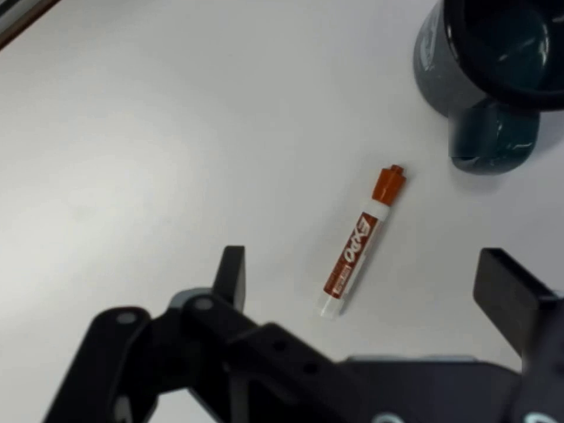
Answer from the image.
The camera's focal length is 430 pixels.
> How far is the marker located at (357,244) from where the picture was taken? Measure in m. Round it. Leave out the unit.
0.32
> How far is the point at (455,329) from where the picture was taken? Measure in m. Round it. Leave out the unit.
0.33
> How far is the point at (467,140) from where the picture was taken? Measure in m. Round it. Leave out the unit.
0.27
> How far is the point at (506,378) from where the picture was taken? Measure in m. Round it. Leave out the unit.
0.09
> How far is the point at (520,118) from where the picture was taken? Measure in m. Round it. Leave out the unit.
0.23
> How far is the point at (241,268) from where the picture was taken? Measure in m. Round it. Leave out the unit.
0.14
